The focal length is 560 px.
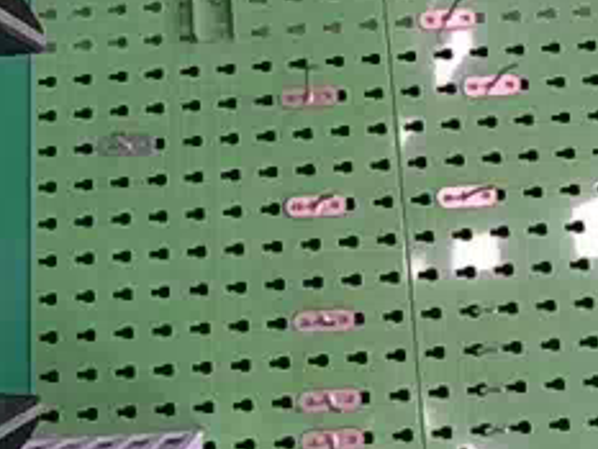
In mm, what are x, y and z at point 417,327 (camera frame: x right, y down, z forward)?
(153, 133, 720)

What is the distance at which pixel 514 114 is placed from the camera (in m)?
0.754

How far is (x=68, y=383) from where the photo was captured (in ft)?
2.328

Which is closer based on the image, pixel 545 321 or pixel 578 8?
pixel 545 321

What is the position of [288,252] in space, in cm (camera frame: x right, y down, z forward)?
(-1.4, 3.7, 73.1)

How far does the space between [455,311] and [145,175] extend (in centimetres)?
44.8

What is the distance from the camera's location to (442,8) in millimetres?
774

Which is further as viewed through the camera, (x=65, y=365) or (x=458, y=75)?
(x=458, y=75)

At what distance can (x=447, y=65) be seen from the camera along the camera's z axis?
0.764 meters

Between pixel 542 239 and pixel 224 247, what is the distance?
16.53 inches

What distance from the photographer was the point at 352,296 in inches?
28.52

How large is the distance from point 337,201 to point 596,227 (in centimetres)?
34.5

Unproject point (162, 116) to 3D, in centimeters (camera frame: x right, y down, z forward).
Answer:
(-18.6, -14.7, 75.3)

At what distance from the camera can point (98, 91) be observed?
2.485 feet

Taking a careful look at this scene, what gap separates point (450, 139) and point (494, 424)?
1.226ft

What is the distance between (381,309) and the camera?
722mm

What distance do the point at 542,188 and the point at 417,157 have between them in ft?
0.563

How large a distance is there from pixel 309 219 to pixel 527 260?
292mm

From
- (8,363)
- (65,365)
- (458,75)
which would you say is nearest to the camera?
(8,363)

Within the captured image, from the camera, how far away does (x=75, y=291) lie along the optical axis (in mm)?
724

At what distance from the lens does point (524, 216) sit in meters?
0.737

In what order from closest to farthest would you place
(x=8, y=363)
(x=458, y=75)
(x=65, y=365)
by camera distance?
1. (x=8, y=363)
2. (x=65, y=365)
3. (x=458, y=75)
